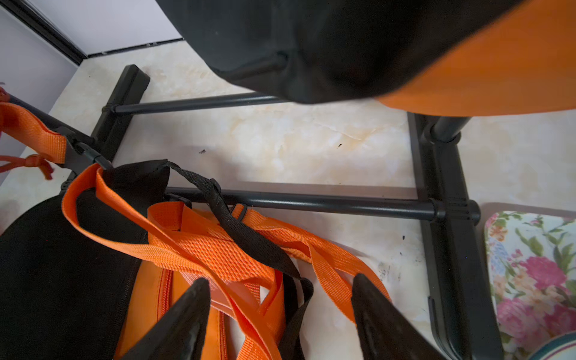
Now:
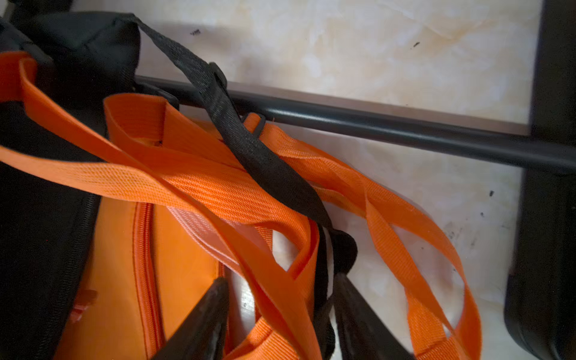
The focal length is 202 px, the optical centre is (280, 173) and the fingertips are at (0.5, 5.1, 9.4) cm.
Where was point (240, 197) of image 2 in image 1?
[231, 261]
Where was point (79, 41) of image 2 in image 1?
[135, 178]
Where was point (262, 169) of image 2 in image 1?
[245, 240]
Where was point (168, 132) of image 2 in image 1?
[184, 223]
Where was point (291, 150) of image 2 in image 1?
[263, 225]
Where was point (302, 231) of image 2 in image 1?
[272, 279]
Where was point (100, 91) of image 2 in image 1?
[146, 204]
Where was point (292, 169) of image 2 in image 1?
[266, 237]
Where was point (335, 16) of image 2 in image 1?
[289, 133]
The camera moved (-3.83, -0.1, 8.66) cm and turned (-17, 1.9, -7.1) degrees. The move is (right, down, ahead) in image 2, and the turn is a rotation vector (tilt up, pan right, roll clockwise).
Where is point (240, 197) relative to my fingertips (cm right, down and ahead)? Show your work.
Same point in image 1: (231, 261)
Lens distortion: small
Without the rotation = (231, 261) rotated by (17, -1.9, 7.1) degrees = (221, 190)
Shift in x = 221 - 240 = -19 px
Pixels from centre = 221 - 280 = -59 px
Depth = (focal length * move right - pixels from centre * move ahead) / shift = (202 * (-3.83) - (-59) * 8.66) / (-19) = (-773.66 - (-510.94)) / (-19) = -262.72 / (-19) = 13.8 cm
Right of the camera = (x - centre x) * depth / focal length = (240 - 280) * 13.8 / 202 = -2.7 cm
Down from the camera = (y - centre y) * depth / focal length = (197 - 173) * 13.8 / 202 = 1.6 cm
Offset = (right, down, depth) - fingertips = (-2.7, 1.6, 13.8) - (0.5, 5.1, 9.4) = (-3.2, -3.5, 4.4) cm
Between the fingers? no
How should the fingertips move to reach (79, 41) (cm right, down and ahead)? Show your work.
Same point in image 1: (135, 178)
Lens distortion: small, but non-square pixels can throw off triangulation
Depth by eye ~ 13.8 cm
Right of the camera ~ -13.8 cm
Down from the camera ~ -8.4 cm
Offset = (right, down, depth) - fingertips = (-13.8, -8.4, 13.8) - (0.5, 5.1, 9.4) = (-14.3, -13.5, 4.4) cm
Between the fingers? no
